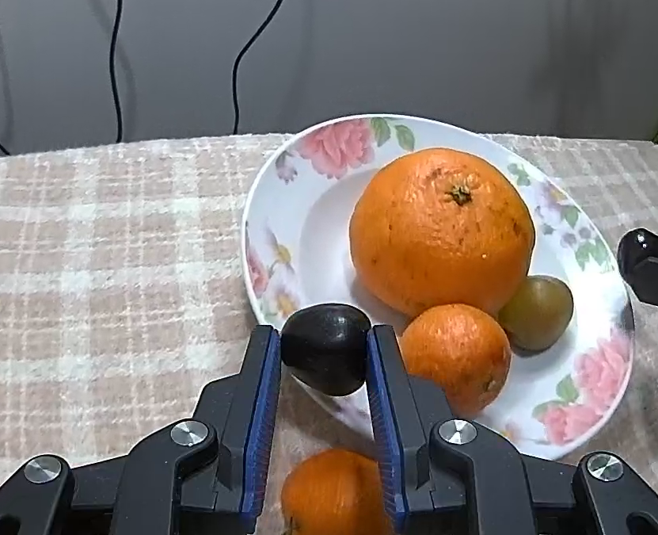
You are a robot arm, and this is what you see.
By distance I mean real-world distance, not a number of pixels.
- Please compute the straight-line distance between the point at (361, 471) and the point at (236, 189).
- 14.8 cm
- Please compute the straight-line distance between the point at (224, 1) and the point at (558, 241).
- 31.2 cm
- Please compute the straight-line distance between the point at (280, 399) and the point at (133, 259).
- 8.3 cm
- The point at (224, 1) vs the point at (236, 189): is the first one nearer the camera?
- no
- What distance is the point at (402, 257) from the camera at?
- 16.5 cm
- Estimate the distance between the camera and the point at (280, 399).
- 17.1 cm
